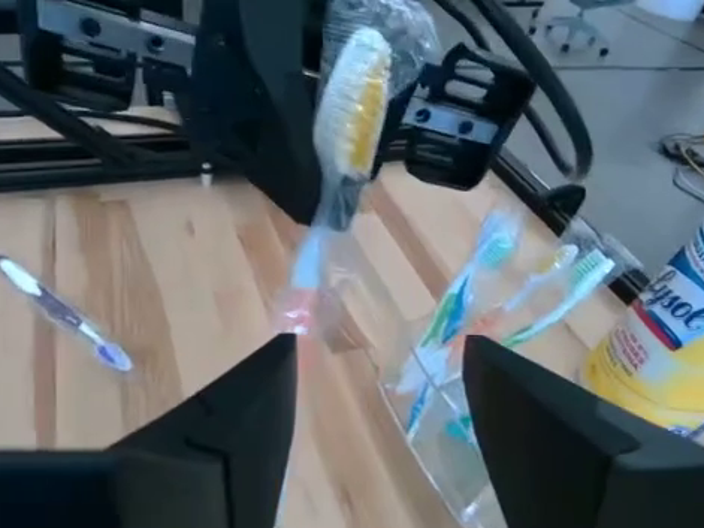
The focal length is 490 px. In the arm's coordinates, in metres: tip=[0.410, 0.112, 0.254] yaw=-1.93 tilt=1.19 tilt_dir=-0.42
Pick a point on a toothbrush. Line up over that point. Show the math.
Toothbrush: at (60, 313)
Going straight down, the gripper lands: below the picture
Offset right in the picture ~ -0.213 m
Offset up in the picture ~ 0.213 m
Picture right, in the arm's axes = (cos(yaw), sin(yaw)) = (cos(-1.93), sin(-1.93)) = (-0.352, -0.936)
Picture up, in the arm's axes = (-sin(yaw), cos(yaw)) = (0.936, -0.352)
Move = offset right * picture right + offset up * picture up = -0.213 * (-0.352, -0.936) + 0.213 * (0.936, -0.352) = (0.274, 0.124) m
Target = tip + move = (0.410, 0.112) + (0.274, 0.124) = (0.684, 0.236) m
Length of the move = sqrt(0.274**2 + 0.124**2) = 0.301 m
Already lined up (within 0.02 m)? 0.301 >= 0.02, so no
